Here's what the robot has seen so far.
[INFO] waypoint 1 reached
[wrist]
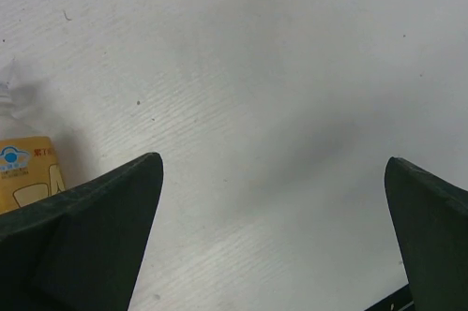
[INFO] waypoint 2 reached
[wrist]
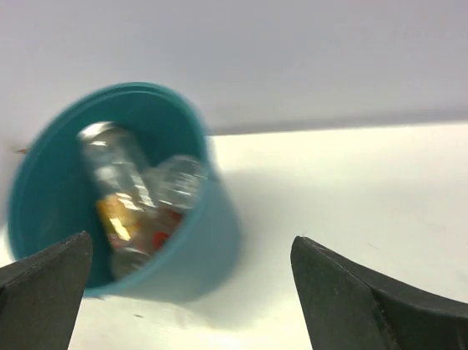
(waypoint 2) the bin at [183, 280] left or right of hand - Left.
